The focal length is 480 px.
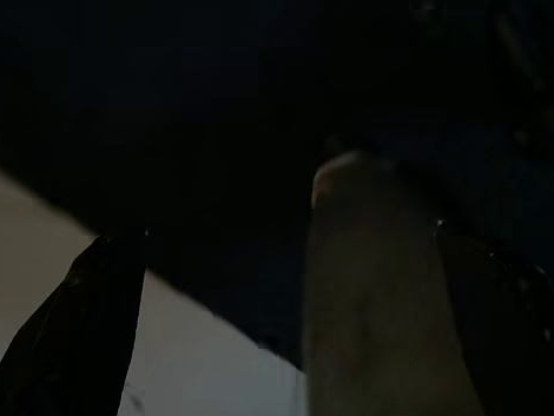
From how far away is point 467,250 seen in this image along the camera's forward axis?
0.328ft

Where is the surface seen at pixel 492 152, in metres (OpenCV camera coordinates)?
(0.261, -0.068, 0.592)

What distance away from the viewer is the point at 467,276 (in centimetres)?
10.0

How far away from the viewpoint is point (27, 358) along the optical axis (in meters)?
0.07

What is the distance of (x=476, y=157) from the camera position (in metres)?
0.59

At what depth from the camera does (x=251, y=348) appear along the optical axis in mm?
726

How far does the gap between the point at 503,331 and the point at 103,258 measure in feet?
0.24

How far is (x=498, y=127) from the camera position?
0.58 meters

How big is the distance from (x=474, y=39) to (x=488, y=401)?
21.92 inches

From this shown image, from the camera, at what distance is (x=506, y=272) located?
0.287ft

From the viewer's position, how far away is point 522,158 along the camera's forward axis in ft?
1.95

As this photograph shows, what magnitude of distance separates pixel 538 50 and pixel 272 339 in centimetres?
51.4

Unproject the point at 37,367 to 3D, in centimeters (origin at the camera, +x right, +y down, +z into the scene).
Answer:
(-3.3, 2.2, 6.8)

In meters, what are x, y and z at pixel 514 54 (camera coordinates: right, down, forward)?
(0.277, -0.179, 0.561)

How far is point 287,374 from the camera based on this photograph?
745 mm
